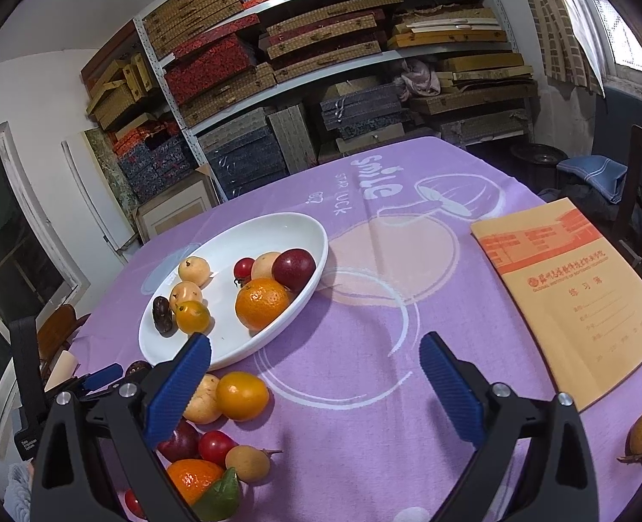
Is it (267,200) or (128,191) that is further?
(128,191)

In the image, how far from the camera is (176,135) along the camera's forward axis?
124.1cm

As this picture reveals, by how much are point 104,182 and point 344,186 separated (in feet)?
5.273

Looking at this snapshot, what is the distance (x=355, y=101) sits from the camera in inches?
43.46

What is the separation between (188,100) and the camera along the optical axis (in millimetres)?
996

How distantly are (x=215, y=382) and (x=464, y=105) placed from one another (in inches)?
53.55

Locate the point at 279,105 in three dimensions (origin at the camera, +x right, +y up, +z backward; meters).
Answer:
(-0.219, 0.838, -1.221)

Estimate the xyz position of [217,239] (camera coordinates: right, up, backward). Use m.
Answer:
(-0.161, 0.034, -0.385)

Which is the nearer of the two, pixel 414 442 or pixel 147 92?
pixel 414 442

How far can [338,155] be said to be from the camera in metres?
1.250

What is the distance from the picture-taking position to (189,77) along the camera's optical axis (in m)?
0.907

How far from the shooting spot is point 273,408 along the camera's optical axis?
0.570ft

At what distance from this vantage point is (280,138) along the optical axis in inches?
48.79

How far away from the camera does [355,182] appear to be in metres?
0.471

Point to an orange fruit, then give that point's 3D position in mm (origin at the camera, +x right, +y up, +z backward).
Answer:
(242, 396), at (-53, -92, -155)

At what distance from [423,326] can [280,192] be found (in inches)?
18.76

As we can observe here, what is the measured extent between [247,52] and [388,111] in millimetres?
743
